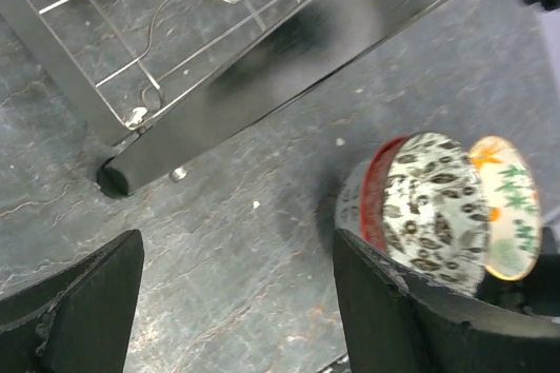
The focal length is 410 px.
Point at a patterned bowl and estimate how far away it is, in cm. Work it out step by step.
Location: (515, 221)
Edge pixels: (498, 137), (518, 280)
Size in pixels = sqrt((518 - 498)^2 + (280 - 137)^2) = 144 px
True size ≈ 12.6 cm
Distance = focal length * true size / size in pixels = 410 * 12.6 / 144 = 35.9 cm
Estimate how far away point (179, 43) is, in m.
0.261
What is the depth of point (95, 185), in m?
0.220
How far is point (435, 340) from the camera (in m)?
0.069
